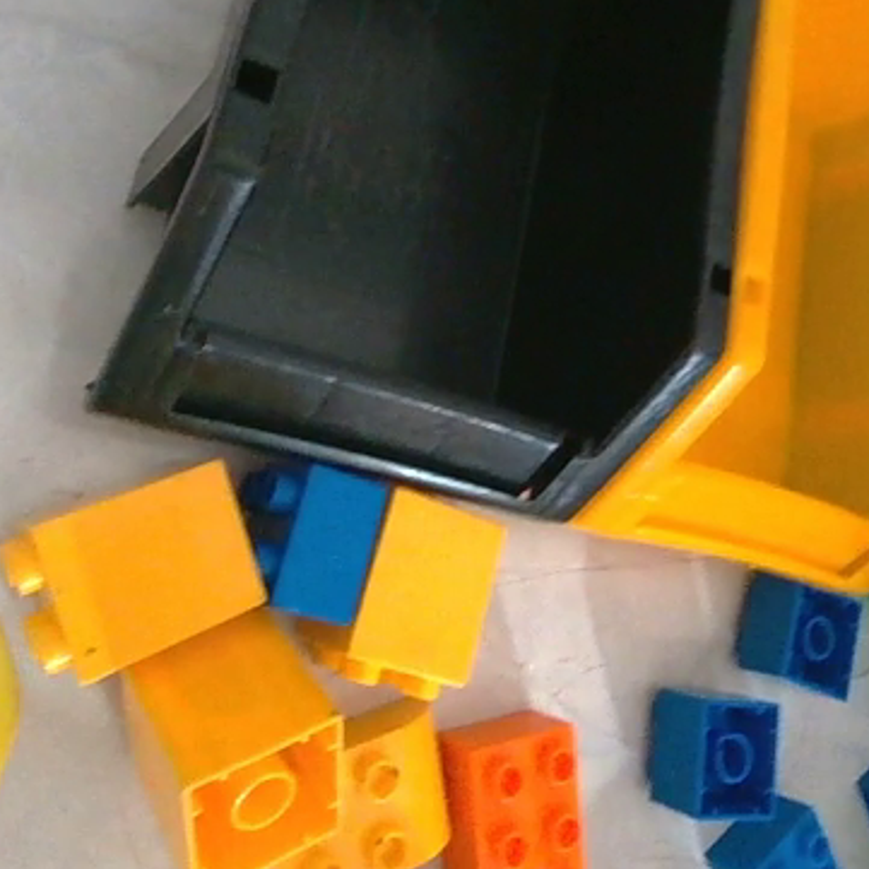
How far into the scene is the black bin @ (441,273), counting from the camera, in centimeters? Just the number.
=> 26.5
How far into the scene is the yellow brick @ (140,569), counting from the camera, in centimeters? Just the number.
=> 18.3
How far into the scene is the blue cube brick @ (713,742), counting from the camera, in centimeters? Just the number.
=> 26.8
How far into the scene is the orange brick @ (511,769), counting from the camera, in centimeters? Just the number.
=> 23.3
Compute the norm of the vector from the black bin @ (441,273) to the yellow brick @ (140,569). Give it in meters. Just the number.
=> 0.116
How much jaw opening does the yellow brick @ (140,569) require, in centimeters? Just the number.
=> 4.2
